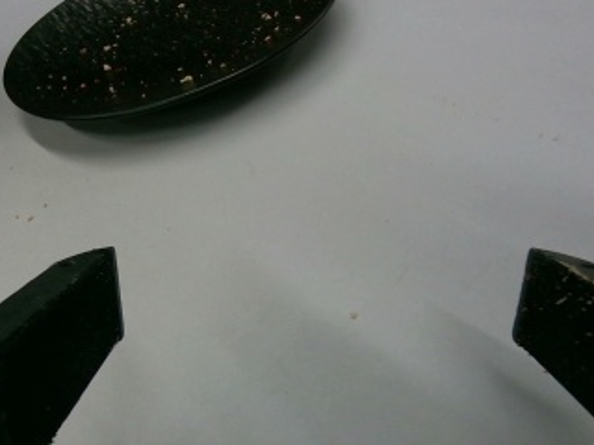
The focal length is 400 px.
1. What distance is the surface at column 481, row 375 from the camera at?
~10.9 centimeters
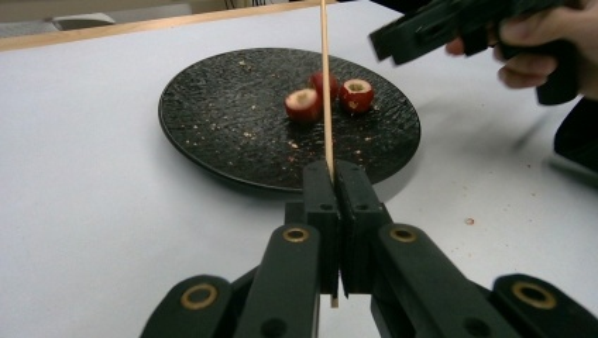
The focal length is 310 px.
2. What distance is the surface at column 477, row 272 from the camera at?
~17.7 centimeters
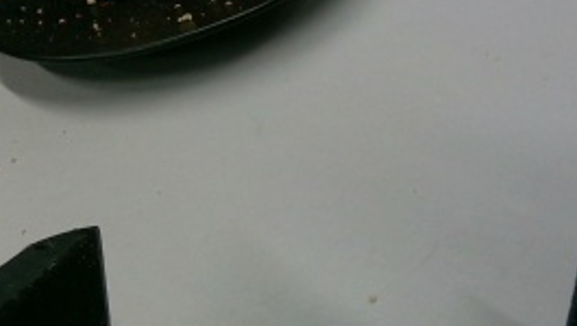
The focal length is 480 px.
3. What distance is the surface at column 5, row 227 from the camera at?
~16.6 centimeters
